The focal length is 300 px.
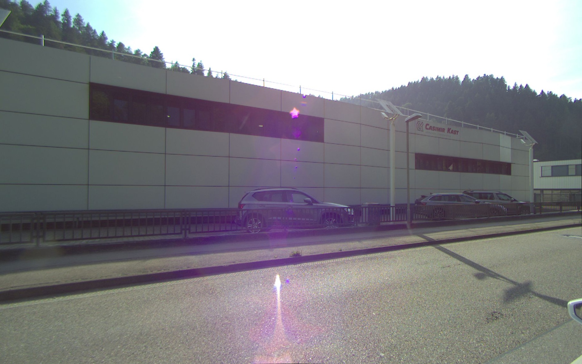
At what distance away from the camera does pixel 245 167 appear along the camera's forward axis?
15827 mm

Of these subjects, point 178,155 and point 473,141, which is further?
point 473,141

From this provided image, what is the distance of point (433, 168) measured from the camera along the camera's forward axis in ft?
80.6

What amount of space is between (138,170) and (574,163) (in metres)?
55.3

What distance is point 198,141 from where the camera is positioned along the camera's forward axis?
1470 cm

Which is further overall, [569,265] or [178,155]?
[178,155]

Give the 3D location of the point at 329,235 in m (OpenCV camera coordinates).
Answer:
(0.99, 1.35, 8.16)

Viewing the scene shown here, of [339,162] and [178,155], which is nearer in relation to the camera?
[178,155]

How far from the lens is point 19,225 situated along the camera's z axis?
11.6 m

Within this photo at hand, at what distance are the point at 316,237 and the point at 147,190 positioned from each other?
31.3 ft

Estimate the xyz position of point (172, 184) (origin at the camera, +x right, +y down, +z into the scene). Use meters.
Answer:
(-5.74, 0.00, 14.25)

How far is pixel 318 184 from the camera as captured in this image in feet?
59.6

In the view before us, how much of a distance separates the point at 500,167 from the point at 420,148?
42.8ft

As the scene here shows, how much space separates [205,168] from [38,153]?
21.2 ft

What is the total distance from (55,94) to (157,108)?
3797mm

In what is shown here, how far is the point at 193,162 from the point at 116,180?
3.34 metres

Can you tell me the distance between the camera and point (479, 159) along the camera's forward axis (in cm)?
2860

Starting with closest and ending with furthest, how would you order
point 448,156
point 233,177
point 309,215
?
1. point 309,215
2. point 233,177
3. point 448,156

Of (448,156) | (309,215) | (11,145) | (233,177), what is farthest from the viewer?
(448,156)

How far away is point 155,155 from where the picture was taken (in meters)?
13.9

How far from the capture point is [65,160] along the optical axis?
1219 cm

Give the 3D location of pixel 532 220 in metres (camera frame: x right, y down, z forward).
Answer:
(10.24, 1.51, 12.79)

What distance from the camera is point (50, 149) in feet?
39.2
